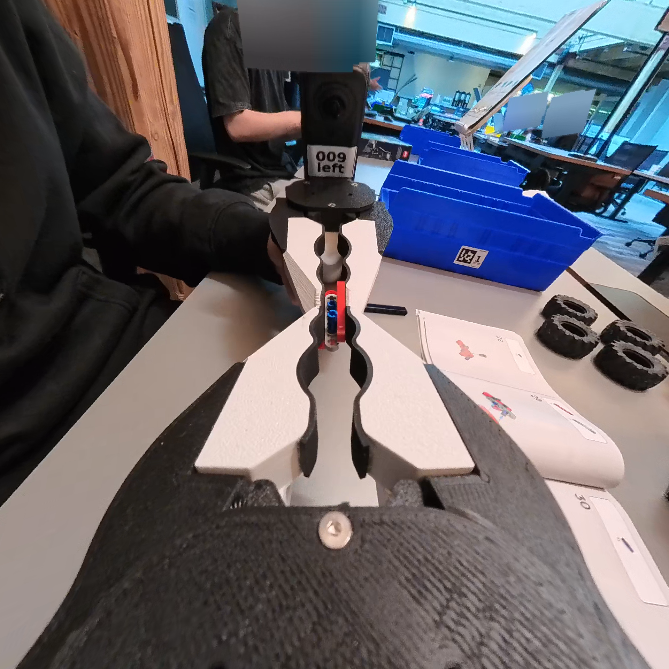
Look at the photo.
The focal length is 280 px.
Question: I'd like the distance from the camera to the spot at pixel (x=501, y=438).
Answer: Close to 2.8 inches.

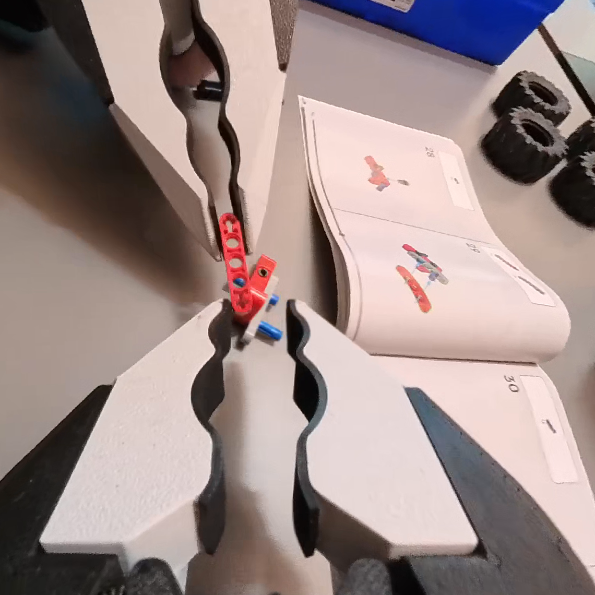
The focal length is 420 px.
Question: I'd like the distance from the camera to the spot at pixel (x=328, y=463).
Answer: Close to 2.9 inches.

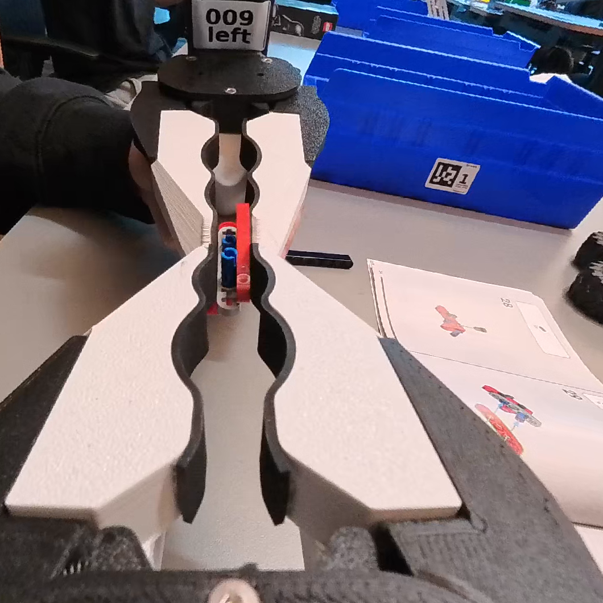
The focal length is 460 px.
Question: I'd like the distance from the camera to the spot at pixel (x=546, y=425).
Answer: Close to 9.0 inches.

